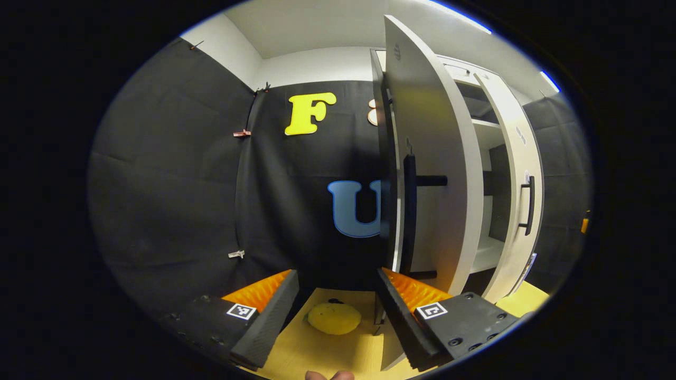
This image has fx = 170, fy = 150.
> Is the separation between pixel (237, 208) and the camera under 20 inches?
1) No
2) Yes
1
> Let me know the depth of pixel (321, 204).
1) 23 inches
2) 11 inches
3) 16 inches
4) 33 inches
4
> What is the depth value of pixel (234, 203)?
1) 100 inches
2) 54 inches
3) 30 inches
3
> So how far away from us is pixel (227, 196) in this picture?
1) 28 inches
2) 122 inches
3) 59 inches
1
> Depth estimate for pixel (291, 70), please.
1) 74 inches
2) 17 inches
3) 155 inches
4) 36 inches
4
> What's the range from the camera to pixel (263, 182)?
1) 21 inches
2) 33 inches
2
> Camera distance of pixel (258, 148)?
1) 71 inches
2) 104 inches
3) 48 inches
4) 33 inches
4
